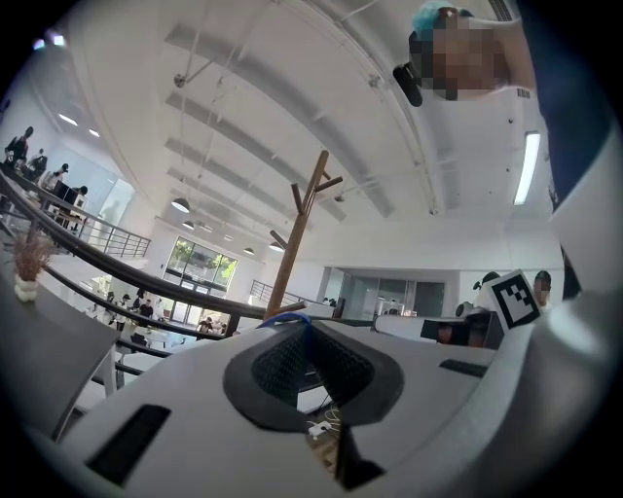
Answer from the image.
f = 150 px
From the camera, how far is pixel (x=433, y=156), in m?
1.501 m.
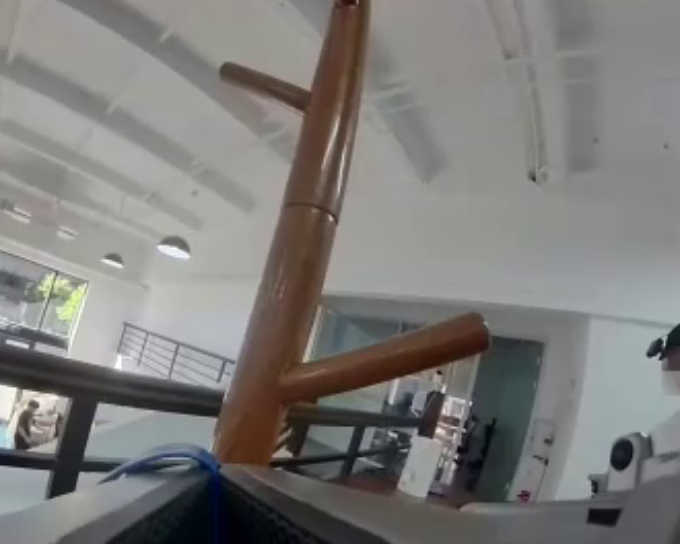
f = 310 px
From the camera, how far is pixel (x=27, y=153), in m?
2.990 m.
